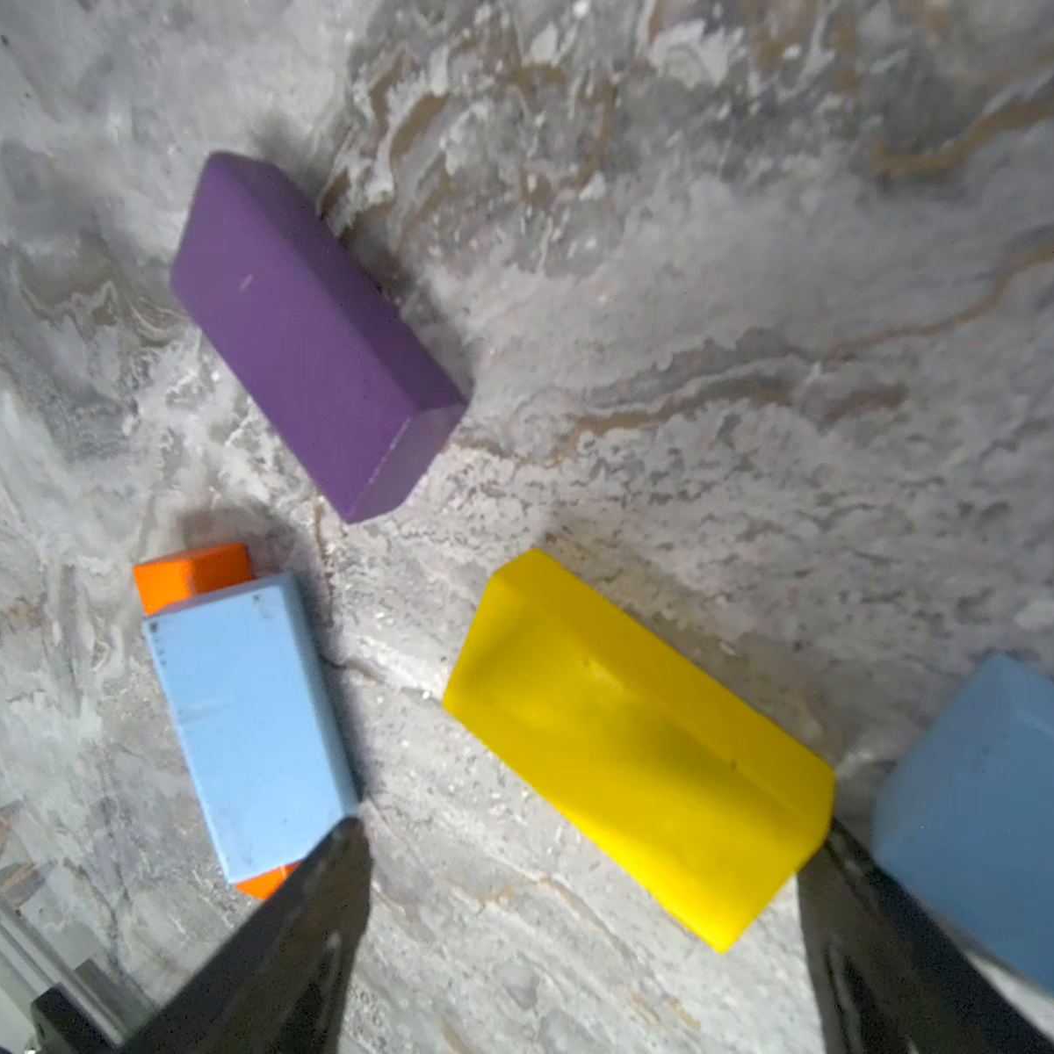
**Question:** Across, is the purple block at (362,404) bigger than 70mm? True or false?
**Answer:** false

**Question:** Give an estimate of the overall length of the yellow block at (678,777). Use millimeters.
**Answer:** 58mm

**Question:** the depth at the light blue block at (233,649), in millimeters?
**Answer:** 130mm

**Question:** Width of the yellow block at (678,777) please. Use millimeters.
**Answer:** 31mm

